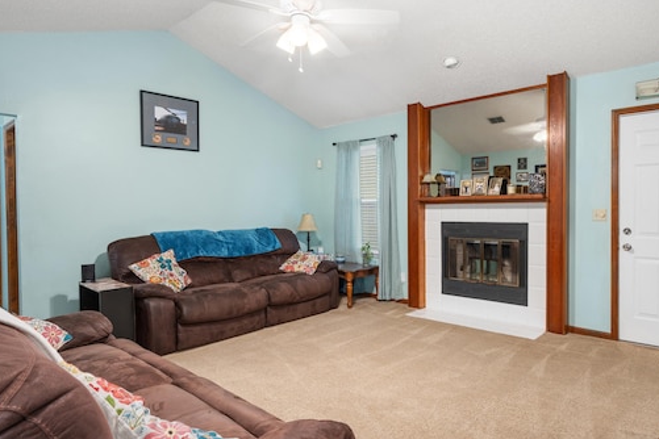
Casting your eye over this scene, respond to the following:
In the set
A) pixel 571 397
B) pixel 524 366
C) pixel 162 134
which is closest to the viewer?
pixel 571 397

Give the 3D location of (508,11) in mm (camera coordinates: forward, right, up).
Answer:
(3165, 1415, 1645)

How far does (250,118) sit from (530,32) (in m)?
3.44

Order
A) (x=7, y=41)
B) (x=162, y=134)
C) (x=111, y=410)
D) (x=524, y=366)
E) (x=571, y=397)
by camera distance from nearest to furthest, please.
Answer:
(x=111, y=410) < (x=571, y=397) < (x=524, y=366) < (x=7, y=41) < (x=162, y=134)

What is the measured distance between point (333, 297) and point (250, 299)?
1194mm

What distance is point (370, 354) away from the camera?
11.4 feet

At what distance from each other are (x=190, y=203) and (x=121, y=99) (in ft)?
4.18

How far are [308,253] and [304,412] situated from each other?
289cm

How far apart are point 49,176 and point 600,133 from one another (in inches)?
200

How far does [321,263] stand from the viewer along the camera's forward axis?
5.05m

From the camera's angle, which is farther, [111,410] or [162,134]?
[162,134]

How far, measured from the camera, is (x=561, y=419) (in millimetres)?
2306

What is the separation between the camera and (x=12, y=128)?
404 centimetres

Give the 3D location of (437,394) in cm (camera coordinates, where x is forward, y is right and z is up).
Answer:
(268, 71, -115)

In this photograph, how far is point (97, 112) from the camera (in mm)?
4276

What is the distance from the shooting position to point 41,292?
13.2ft

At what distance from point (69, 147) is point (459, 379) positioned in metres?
4.02

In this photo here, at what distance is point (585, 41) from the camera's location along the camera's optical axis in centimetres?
327

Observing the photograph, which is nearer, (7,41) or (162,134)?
(7,41)

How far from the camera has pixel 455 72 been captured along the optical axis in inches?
161

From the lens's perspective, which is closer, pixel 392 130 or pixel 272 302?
pixel 272 302

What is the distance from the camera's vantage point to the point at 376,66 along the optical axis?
14.3 ft

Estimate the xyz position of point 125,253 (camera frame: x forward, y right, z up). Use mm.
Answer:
(4130, -1932, -320)
